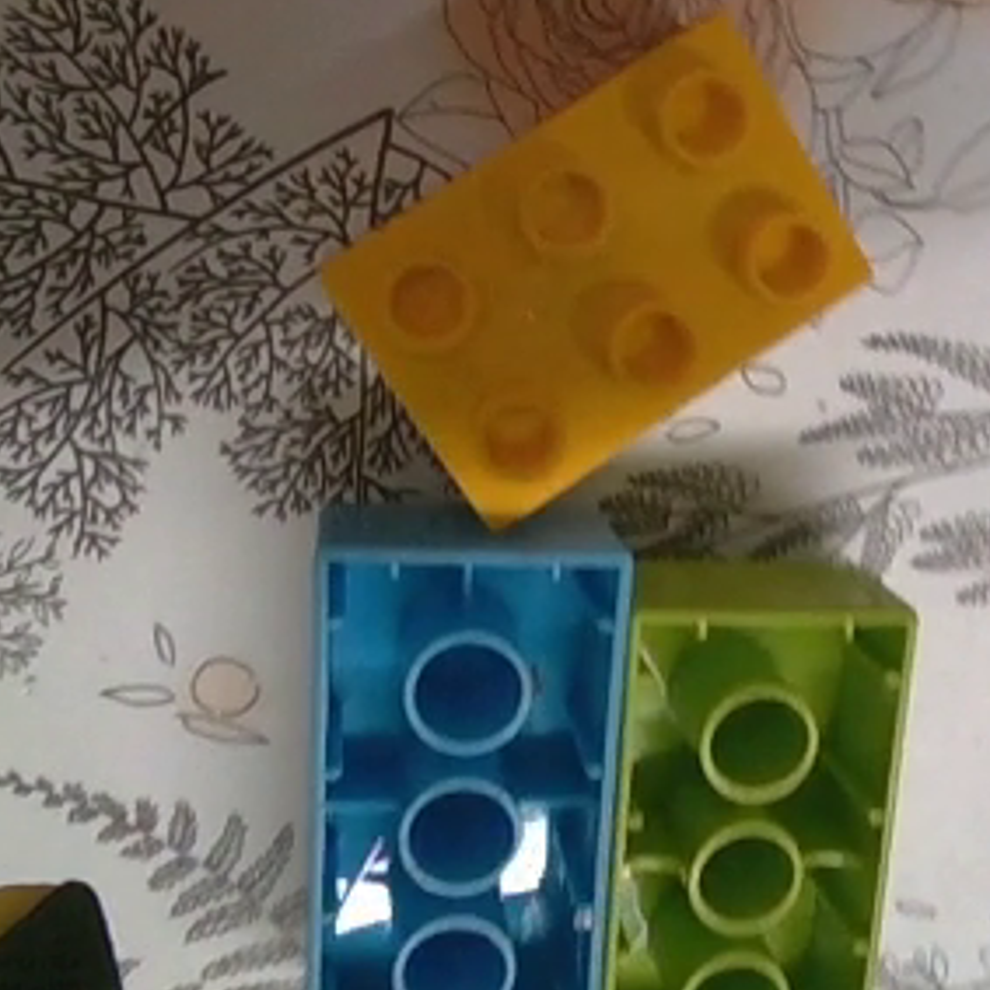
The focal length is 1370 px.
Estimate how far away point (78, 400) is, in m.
0.148
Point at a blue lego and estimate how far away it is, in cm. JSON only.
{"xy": [463, 813], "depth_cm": 14.5}
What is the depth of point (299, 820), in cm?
16.2
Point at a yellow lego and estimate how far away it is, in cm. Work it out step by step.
Location: (603, 271)
Opposite edges: (401, 405), (803, 144)
Size in the image = sqrt((803 - 401)**2 + (405 - 144)**2) = 479 px
True size ~ 4.8 cm
Depth = focal length * true size / size in the image = 1370 * 4.8 / 479 = 13.7 cm
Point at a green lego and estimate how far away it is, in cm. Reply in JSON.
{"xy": [750, 848], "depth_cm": 15.4}
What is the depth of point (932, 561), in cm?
17.0
